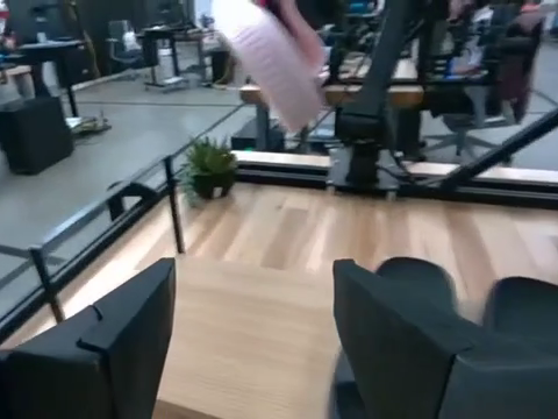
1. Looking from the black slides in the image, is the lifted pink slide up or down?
up
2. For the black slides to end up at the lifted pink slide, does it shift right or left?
left
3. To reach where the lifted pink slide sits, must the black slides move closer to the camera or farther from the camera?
closer
